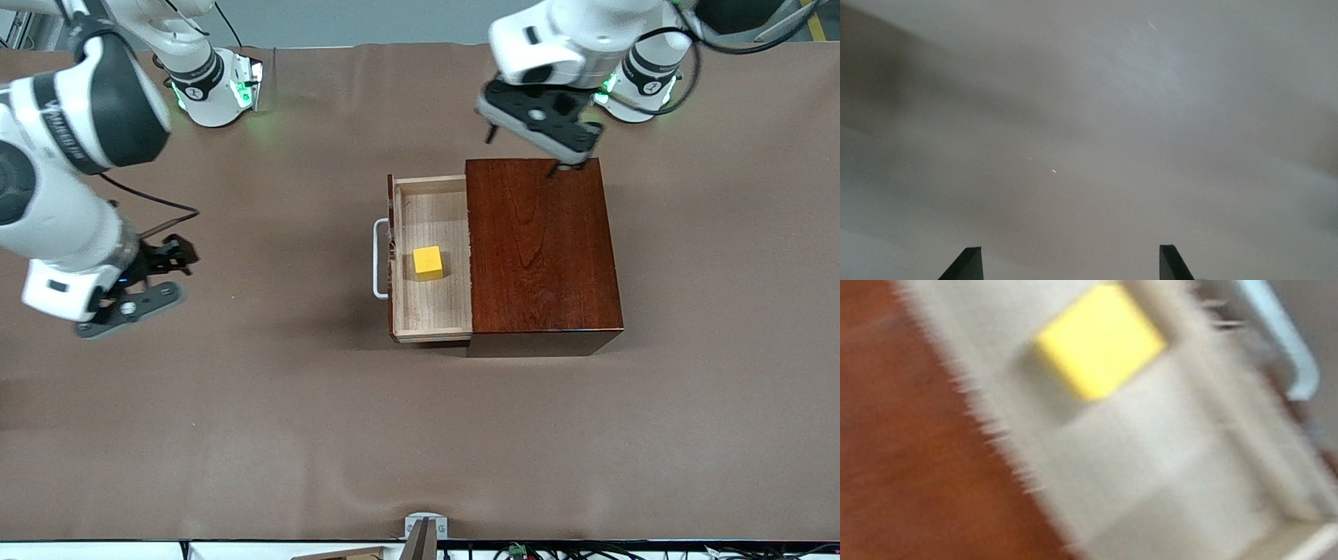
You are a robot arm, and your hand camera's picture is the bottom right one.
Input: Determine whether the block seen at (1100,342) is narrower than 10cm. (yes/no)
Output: yes
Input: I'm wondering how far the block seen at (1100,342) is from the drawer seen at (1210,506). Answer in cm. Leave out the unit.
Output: 13.2
